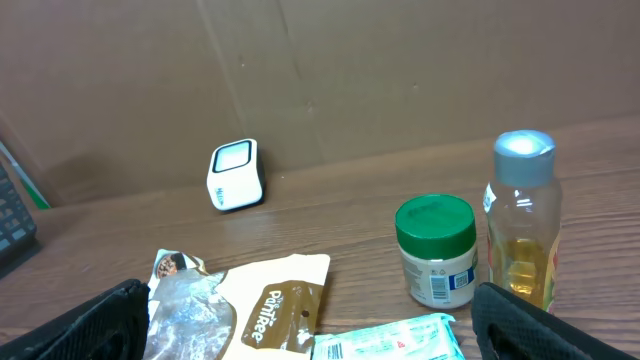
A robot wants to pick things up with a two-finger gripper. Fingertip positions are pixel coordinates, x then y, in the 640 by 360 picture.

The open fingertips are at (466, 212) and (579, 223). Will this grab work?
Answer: No

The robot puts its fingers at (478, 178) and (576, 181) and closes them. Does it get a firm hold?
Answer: Yes

